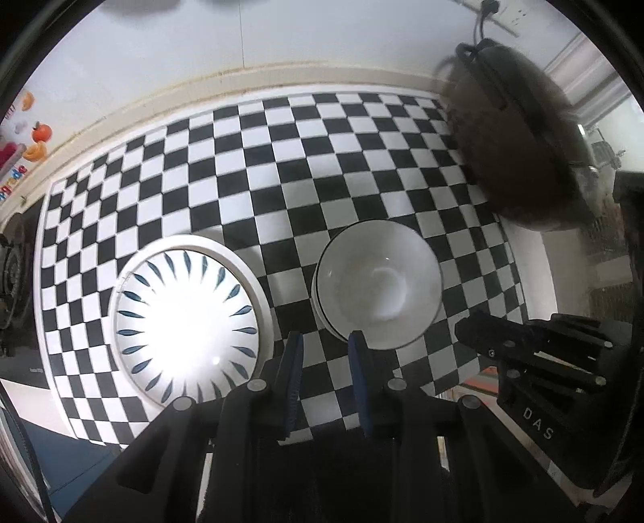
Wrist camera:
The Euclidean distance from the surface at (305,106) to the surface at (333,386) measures 42 centimetres.
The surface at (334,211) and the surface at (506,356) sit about 26 centimetres from each other.
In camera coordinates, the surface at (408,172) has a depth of 34 centimetres.
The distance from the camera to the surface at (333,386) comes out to 27 centimetres.
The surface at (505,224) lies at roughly 36 centimetres from the camera.
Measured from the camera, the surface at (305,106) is 34 centimetres away.
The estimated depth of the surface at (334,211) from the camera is 31 centimetres.
